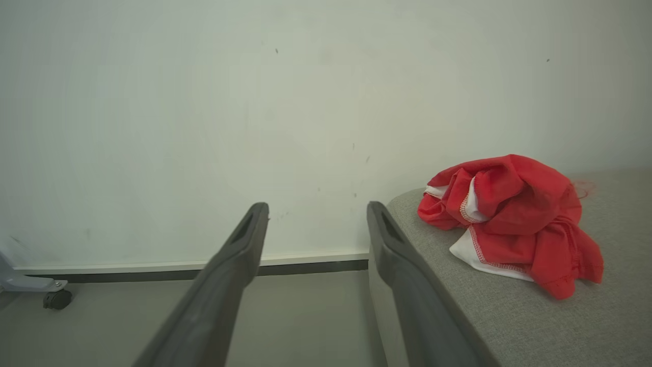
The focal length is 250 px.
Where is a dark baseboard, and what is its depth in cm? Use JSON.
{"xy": [311, 268], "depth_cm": 74.2}
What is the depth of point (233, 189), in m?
0.624
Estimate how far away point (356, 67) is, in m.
0.499
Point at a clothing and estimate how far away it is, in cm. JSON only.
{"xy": [503, 197], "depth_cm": 25.1}
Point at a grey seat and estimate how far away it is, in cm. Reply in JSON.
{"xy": [589, 329], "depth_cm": 20.2}
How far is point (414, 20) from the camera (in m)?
0.460
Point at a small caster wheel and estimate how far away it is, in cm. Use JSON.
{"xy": [57, 299], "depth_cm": 66.9}
